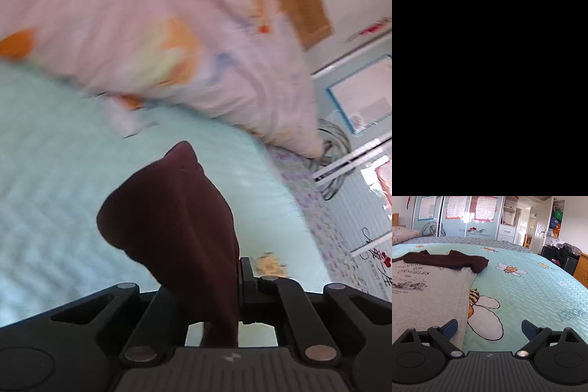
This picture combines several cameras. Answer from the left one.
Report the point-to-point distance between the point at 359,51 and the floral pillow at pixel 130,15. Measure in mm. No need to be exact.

2472 millimeters

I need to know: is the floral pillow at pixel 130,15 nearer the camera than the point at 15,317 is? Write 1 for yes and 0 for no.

0

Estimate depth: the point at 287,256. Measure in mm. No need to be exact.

528 millimeters

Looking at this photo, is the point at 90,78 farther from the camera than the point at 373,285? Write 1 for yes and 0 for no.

0

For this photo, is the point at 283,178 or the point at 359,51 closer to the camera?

The point at 283,178

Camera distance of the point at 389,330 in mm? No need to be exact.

59 millimeters

